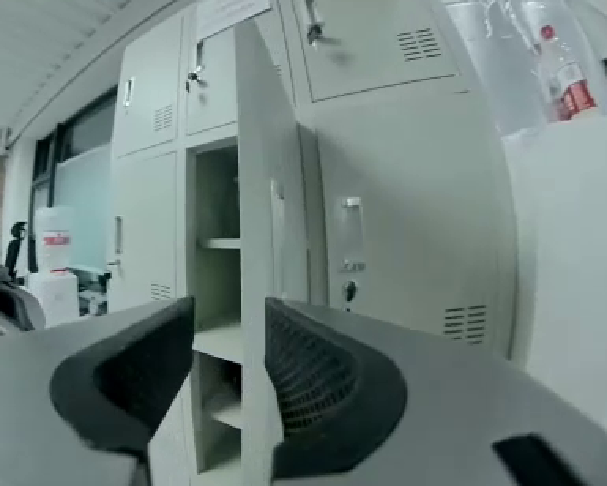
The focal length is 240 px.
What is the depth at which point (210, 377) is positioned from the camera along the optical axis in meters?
0.557

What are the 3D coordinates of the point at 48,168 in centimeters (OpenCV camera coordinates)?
(-349.0, -88.1, 197.5)

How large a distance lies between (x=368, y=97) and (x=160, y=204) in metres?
0.491

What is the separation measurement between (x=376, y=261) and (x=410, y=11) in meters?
0.451

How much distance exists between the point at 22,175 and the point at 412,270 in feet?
15.025

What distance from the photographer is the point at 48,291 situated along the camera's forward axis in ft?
3.365

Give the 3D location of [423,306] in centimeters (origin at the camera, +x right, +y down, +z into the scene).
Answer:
(17.9, 9.7, 36.7)

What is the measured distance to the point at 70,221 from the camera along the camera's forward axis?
46.89 inches

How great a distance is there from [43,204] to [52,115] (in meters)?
1.273

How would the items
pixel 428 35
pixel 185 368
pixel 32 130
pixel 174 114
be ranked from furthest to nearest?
pixel 32 130 > pixel 174 114 > pixel 428 35 > pixel 185 368

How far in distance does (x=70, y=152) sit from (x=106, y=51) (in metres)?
1.588

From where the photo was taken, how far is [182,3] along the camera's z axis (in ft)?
3.005

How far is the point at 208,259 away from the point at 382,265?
381mm

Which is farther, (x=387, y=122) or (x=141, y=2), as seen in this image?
(x=141, y=2)

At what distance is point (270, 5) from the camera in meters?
0.377

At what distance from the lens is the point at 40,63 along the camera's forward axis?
96.7cm

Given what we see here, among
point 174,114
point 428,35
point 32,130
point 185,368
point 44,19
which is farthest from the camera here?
point 32,130

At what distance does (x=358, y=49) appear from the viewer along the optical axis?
35.7cm

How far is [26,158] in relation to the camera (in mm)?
1872

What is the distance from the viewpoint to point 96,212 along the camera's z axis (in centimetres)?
166.3

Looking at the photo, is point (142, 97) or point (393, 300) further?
point (142, 97)

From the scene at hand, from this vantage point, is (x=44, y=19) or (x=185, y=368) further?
(x=44, y=19)

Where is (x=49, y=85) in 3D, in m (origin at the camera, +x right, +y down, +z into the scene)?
(-2.705, -1.641, 1.259)
